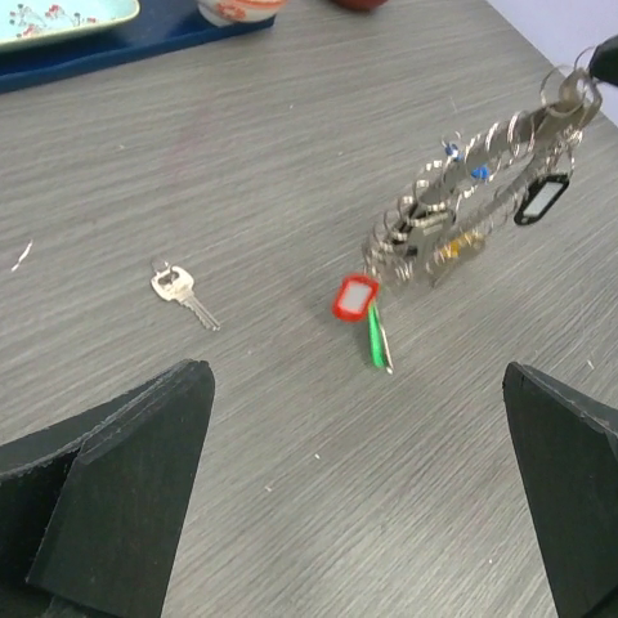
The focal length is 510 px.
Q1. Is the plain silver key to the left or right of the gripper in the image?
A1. left

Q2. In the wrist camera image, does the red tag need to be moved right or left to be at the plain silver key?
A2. left

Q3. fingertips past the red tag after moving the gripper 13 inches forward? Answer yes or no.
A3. Yes

